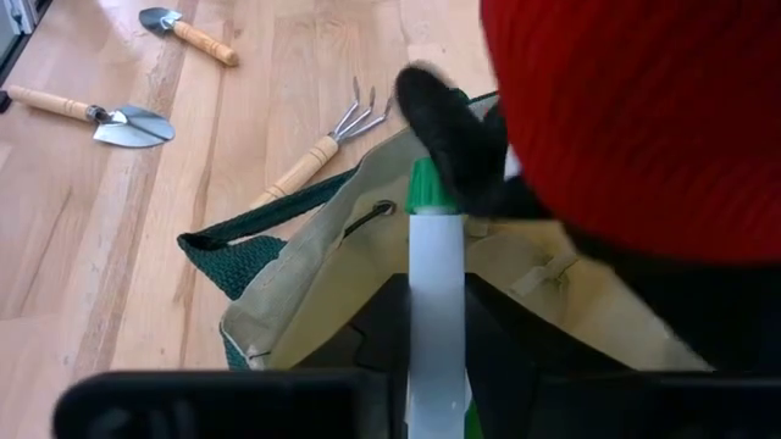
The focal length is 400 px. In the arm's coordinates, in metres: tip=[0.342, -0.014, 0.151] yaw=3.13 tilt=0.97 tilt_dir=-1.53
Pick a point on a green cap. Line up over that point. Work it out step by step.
Green cap: at (430, 200)
Going straight down, the gripper lands at: (429, 288)
Offset right in the image ~ 0.001 m
Offset up in the image ~ 0.014 m
Image right, in the arm's axes = (cos(yaw), sin(yaw)) = (cos(3.13), sin(3.13)) = (-1.000, 0.012)
Image up, in the arm's axes = (-sin(yaw), cos(yaw)) = (-0.012, -1.000)
Move = offset right * image right + offset up * image up = 0.001 * (-1.000, 0.012) + 0.014 * (-0.012, -1.000) = (-0.001, -0.014) m
Goal = tip + move = (0.342, -0.014) + (-0.001, -0.014) = (0.341, -0.028) m
Distance to move = sqrt((-0.001)**2 + (-0.014)**2) = 0.014 m
Already lined up (within 0.02 m)? 0.014 < 0.02, so yes
